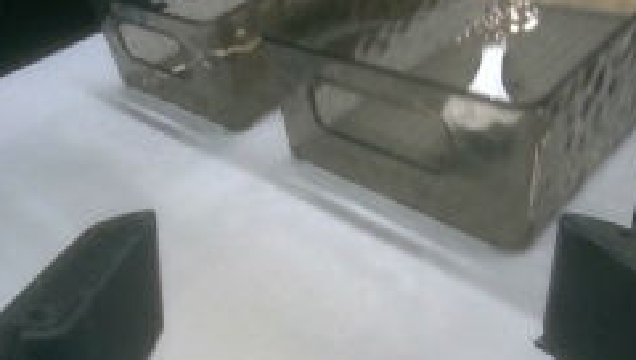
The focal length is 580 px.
Query: is the camera less than 0.16 metres away from pixel 316,38
Result: no
Query: From this vantage point, how far off is pixel 624,46 (meters)? A rough figure will do.
Result: 0.25 metres
Query: More than 0.3 metres between the camera and pixel 83,46?
Result: yes
Query: Is pixel 552,138 nearer to the camera than pixel 94,168, or the other way round?
Result: pixel 552,138
Query: Do you think pixel 531,358 or pixel 579,11 is closer to the camera?
Result: pixel 531,358
